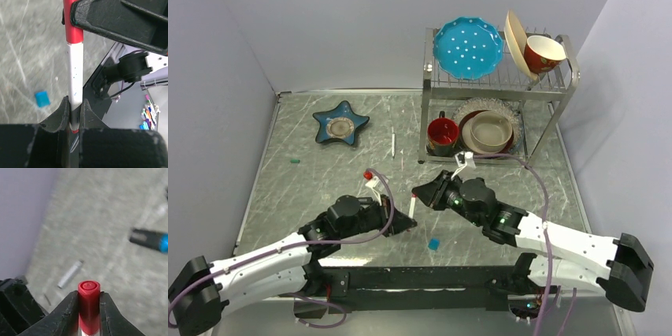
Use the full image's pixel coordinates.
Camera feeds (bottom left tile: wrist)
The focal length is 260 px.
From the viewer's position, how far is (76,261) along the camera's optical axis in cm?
54.0

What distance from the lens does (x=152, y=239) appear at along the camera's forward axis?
0.371 metres

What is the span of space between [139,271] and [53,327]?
318 mm

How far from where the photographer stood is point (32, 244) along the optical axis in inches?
29.24

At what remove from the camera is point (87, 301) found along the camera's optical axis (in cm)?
13.9

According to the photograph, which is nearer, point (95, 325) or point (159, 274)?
point (95, 325)

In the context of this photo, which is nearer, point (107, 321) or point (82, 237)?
point (107, 321)

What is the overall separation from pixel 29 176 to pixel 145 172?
36.6 cm

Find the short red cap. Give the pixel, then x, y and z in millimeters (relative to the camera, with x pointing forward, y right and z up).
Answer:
(88, 302), at (139, 3, -27)

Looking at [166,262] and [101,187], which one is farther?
[101,187]

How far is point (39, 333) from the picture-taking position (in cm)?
8.6

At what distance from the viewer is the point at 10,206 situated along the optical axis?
693mm

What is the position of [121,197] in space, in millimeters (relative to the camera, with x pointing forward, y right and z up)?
(472, 68, 97)

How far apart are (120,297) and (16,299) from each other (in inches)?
9.54

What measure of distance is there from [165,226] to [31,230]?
445 millimetres

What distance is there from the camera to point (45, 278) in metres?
0.631

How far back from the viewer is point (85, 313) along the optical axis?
0.143 metres

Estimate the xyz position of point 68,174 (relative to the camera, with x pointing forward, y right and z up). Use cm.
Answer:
(65.9, -3.7, 19.2)
